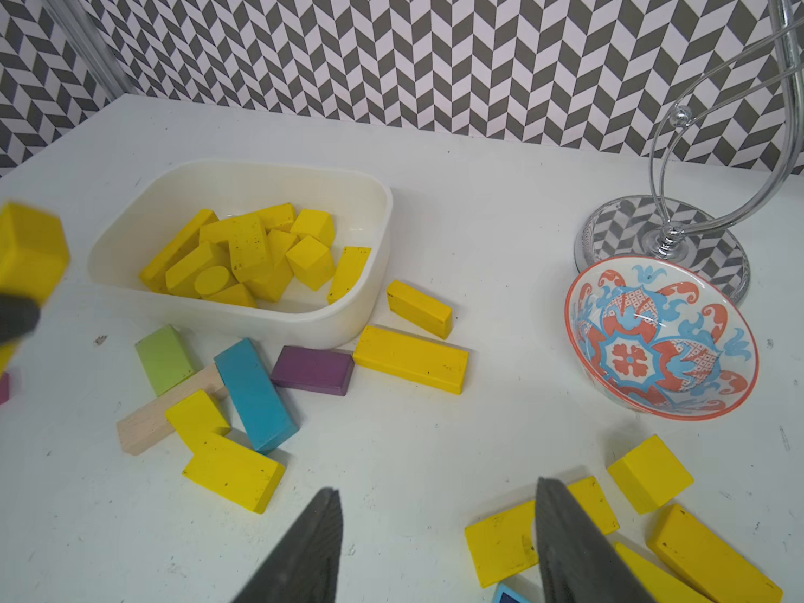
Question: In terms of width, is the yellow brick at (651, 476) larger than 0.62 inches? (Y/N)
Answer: Y

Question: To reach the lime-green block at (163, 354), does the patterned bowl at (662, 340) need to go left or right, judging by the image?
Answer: left

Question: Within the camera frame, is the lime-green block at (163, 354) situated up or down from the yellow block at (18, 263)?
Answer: down

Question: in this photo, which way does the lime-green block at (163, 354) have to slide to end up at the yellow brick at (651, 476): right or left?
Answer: right

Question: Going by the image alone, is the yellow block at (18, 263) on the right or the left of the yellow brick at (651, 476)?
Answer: left

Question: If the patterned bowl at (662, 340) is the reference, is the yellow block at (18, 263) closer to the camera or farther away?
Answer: closer

